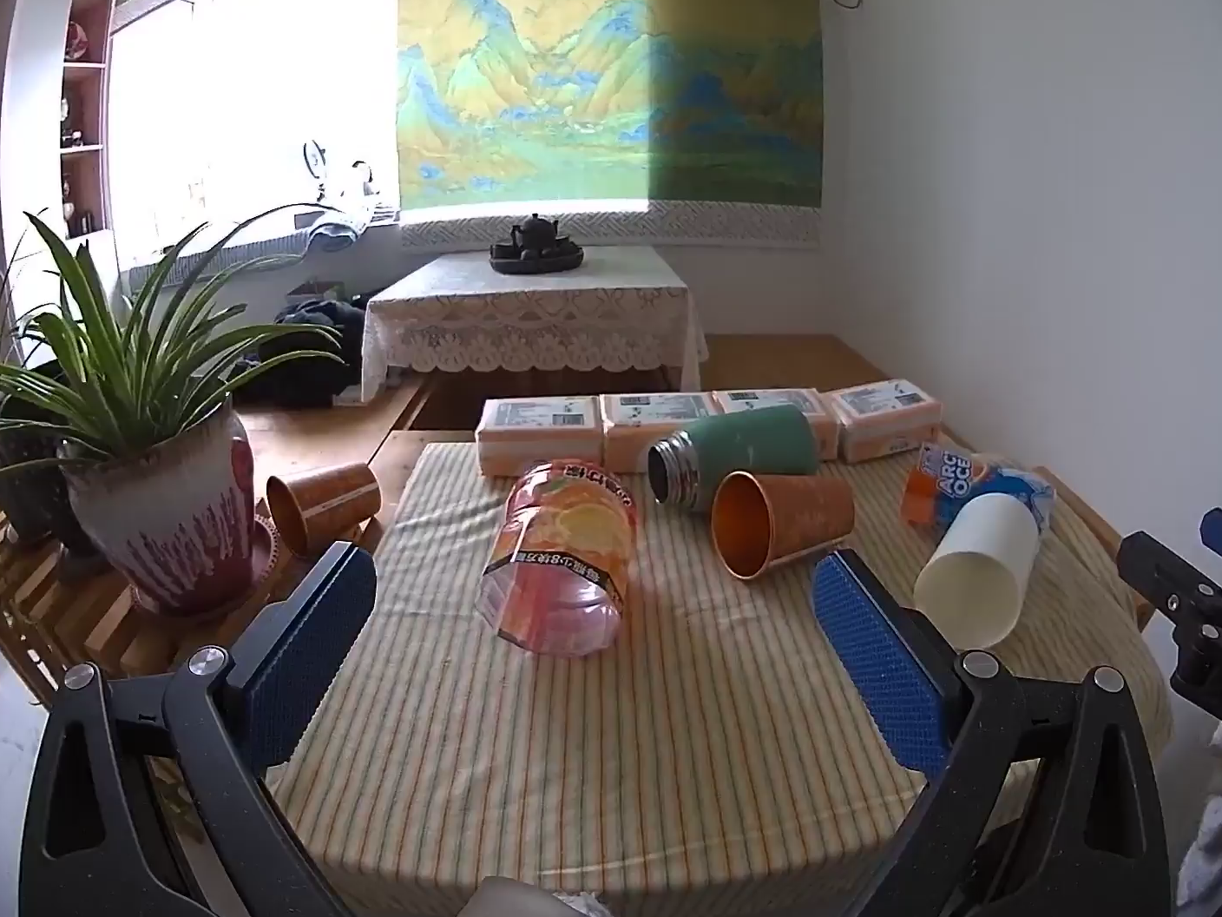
For the snack bag at pixel (575, 509), the width is 0.07 meters.
The white cup at pixel (971, 587) has a depth from the camera of 0.24 meters.
The estimated distance from the white cup at pixel (971, 587) to the snack bag at pixel (575, 509) is 0.24 meters.
